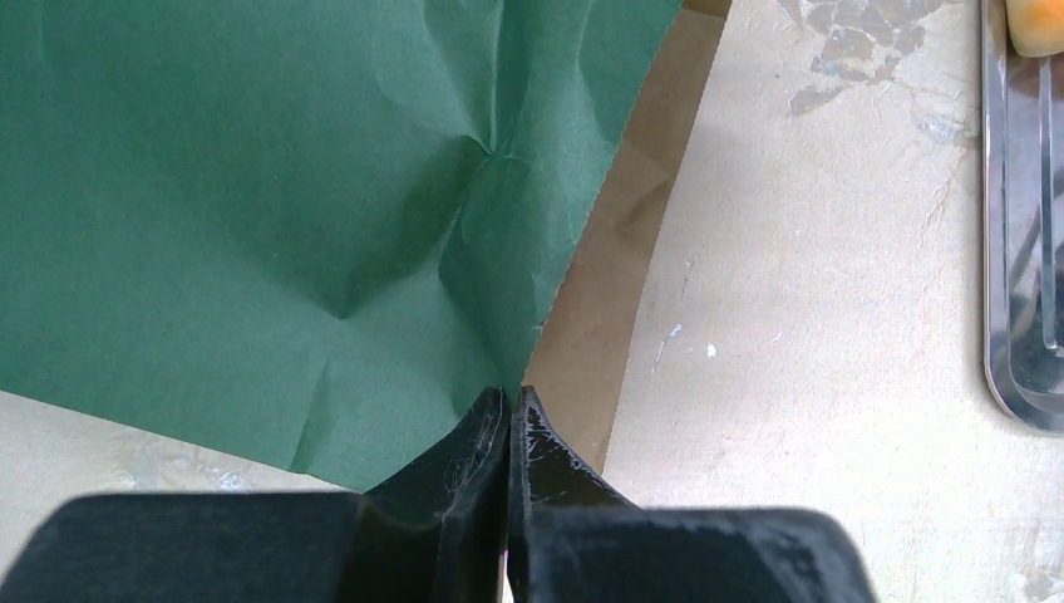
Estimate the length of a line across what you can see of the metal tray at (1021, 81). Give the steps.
Real size ≈ 20.3 cm
Edges: (1022, 58), (1026, 422)
Size in pixels = √((1026 − 1022)² + (422 − 58)²) = 364 px
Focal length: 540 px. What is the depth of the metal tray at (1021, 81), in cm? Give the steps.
Distance from the camera = focal length × real size ÷ size in pixels = 540 × 20.3 ÷ 364 = 30.1 cm
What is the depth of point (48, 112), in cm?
24.0
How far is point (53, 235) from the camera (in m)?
0.25
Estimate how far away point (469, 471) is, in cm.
8.6
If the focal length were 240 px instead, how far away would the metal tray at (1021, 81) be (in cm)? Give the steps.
Distance from the camera = focal length × real size ÷ size in pixels = 240 × 20.3 ÷ 364 = 13.4 cm
